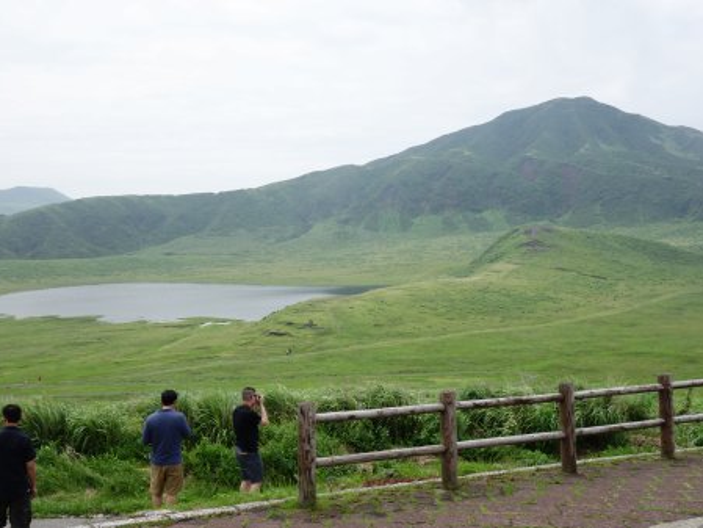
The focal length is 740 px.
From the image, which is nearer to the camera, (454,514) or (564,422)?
(454,514)

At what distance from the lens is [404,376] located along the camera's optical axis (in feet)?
164

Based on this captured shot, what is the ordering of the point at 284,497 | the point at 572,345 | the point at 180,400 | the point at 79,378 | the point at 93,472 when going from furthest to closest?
the point at 572,345
the point at 79,378
the point at 180,400
the point at 93,472
the point at 284,497

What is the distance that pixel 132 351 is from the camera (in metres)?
71.2

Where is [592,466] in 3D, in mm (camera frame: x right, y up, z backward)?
(3965, -3328, -12321)

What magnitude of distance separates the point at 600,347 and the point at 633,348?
265 cm

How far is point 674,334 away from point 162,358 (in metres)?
48.0

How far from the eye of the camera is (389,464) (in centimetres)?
1363

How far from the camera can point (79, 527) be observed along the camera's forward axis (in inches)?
365

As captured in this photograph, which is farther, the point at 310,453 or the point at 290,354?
the point at 290,354

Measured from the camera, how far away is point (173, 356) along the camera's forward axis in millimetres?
65693

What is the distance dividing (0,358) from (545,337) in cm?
5310

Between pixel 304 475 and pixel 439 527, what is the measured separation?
1912 millimetres

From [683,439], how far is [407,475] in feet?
23.5

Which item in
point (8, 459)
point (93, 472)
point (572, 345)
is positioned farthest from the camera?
point (572, 345)

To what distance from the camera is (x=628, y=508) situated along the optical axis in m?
10.0

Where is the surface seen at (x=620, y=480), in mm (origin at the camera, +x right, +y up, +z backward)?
(4106, -3300, -11434)

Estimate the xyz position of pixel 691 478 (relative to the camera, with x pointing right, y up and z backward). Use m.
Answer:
(5.22, -3.30, -11.54)

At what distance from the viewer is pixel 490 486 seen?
11.0 m

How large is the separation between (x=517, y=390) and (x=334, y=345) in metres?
53.3

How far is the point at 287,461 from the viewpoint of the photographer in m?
13.5

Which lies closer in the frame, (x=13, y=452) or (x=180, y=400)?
(x=13, y=452)

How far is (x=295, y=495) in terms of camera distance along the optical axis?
1069 cm
